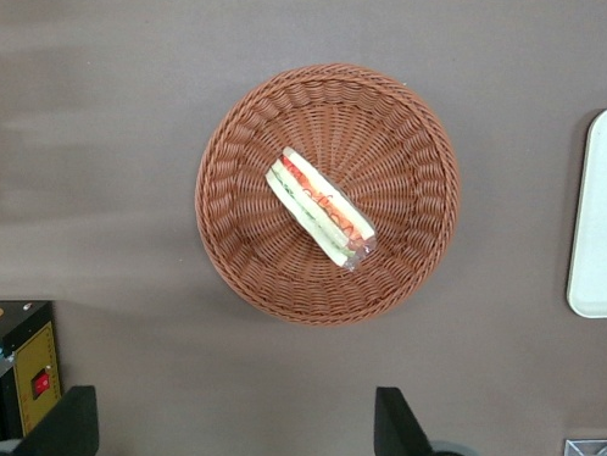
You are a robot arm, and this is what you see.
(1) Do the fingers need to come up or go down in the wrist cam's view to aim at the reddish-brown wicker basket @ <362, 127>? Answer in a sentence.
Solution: It has to go up to point at the reddish-brown wicker basket @ <362, 127>.
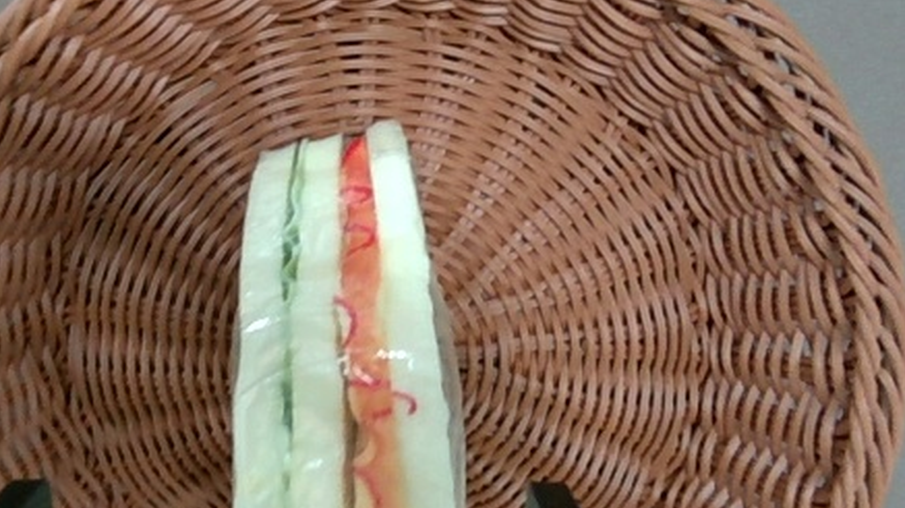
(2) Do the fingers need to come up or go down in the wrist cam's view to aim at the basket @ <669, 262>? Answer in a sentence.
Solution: It has to go up to point at the basket @ <669, 262>.
